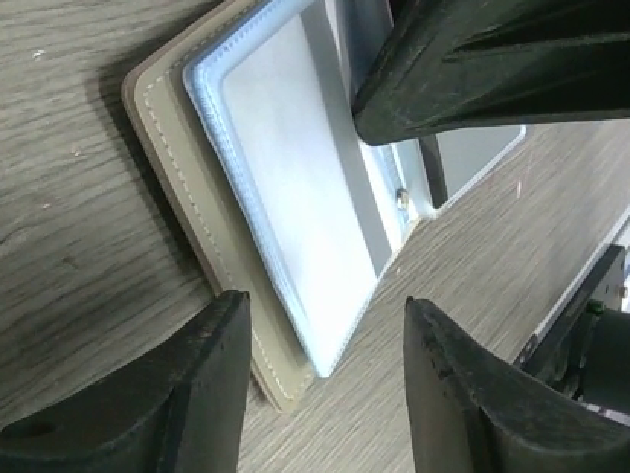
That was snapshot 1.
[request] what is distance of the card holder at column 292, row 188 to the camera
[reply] about 16.4 cm
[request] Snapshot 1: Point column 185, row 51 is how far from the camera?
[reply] about 14.0 cm
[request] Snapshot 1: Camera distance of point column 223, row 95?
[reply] about 14.1 cm
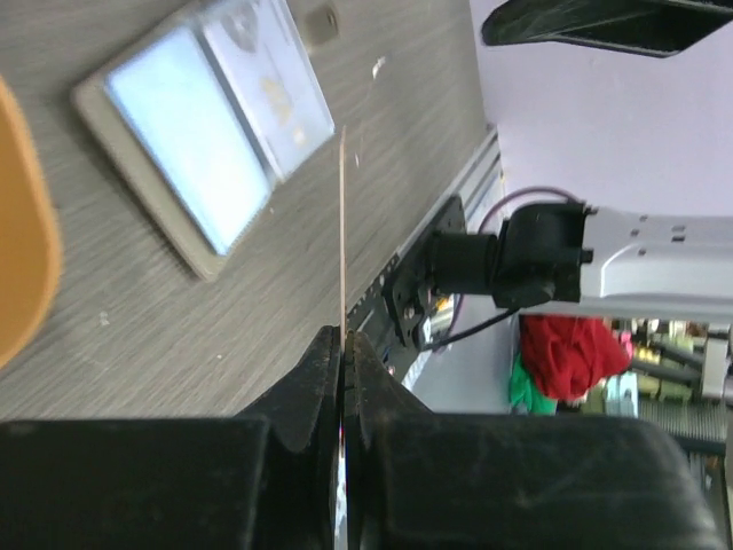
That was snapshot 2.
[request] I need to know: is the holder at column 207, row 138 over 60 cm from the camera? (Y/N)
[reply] N
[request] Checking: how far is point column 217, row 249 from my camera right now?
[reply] about 24.5 cm
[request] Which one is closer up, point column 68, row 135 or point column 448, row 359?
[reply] point column 68, row 135
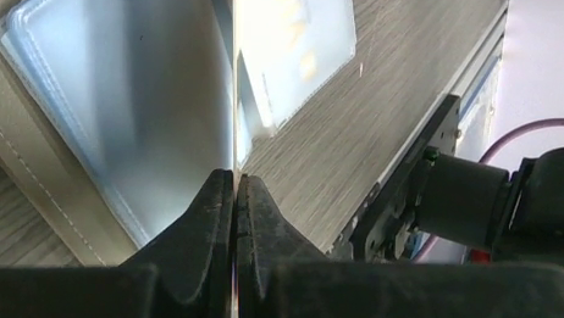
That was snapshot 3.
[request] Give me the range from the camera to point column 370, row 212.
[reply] about 36.1 cm
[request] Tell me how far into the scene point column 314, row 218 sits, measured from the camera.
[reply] about 28.9 cm
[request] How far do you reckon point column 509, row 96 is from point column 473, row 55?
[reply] about 18.7 cm
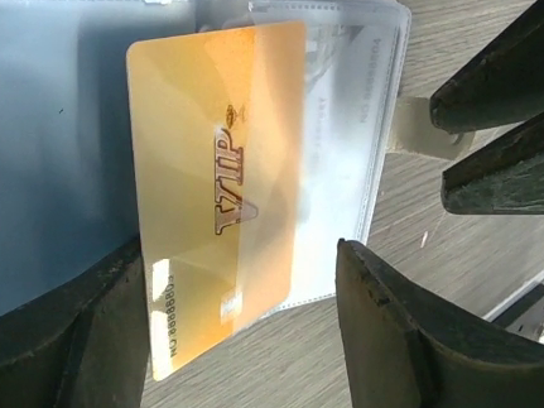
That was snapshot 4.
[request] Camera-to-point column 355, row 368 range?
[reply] about 12.2 cm
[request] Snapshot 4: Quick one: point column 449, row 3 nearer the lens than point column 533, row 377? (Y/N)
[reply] N
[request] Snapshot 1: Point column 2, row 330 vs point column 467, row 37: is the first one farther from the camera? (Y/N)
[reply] N
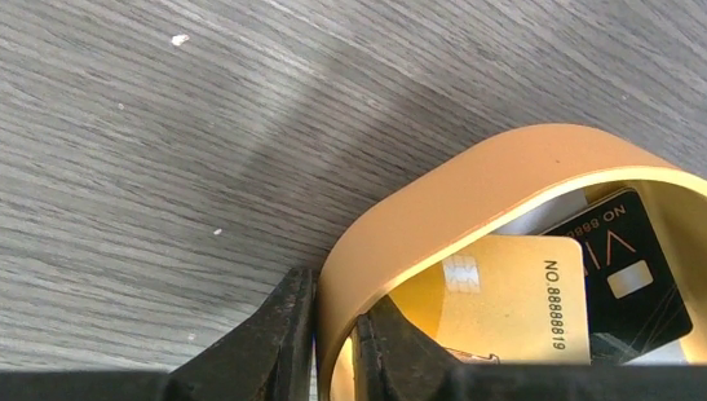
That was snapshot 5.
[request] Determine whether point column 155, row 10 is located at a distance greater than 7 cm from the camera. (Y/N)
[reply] Y
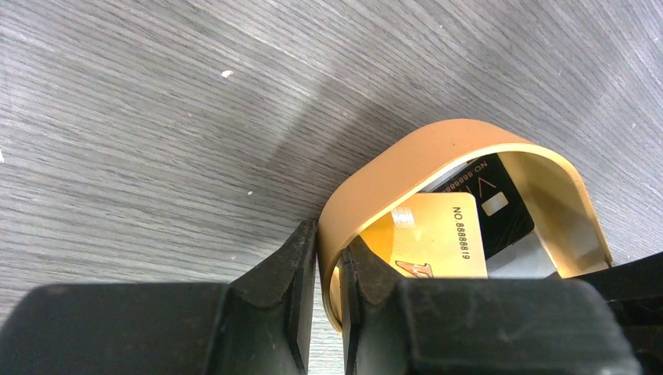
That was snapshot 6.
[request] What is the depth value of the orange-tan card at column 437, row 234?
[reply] about 14.0 cm
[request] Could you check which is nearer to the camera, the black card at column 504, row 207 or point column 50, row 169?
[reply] point column 50, row 169
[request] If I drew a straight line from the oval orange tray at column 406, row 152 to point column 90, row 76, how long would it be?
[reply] about 10.4 cm
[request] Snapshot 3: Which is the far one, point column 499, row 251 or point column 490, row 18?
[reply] point column 490, row 18
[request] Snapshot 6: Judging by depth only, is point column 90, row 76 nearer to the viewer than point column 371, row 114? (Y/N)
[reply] Y
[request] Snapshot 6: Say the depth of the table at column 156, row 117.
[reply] about 11.0 cm
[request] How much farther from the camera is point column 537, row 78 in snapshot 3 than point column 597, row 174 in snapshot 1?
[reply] 22.4 cm
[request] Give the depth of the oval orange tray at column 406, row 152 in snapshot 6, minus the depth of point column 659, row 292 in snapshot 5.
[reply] -2.7 cm
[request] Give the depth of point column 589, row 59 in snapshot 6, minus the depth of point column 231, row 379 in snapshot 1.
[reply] 6.0 cm
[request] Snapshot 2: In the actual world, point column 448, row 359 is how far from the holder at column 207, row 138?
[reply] about 41.0 cm
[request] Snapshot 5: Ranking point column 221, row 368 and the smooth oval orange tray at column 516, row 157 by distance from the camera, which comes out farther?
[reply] the smooth oval orange tray at column 516, row 157
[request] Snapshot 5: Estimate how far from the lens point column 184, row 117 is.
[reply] about 12.3 cm
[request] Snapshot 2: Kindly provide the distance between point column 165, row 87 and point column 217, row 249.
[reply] about 7.7 cm
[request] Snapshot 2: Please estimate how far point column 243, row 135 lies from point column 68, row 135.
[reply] about 9.0 cm
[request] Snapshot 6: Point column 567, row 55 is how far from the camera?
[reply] about 17.3 cm
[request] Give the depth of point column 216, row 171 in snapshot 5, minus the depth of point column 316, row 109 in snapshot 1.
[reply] -3.8 cm
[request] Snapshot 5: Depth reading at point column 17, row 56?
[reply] about 10.6 cm
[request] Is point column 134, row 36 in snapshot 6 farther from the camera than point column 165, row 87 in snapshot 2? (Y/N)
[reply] N
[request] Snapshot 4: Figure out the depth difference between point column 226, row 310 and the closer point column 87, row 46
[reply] about 3.9 cm
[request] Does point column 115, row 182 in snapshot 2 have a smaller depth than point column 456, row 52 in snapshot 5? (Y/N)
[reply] N
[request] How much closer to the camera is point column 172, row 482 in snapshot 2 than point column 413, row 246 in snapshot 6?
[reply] 10.7 cm
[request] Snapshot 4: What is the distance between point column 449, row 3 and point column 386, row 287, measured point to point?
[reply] about 14.6 cm
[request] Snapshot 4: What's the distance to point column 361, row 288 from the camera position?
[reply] about 11.0 cm
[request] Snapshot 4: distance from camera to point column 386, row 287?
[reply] about 10.5 cm
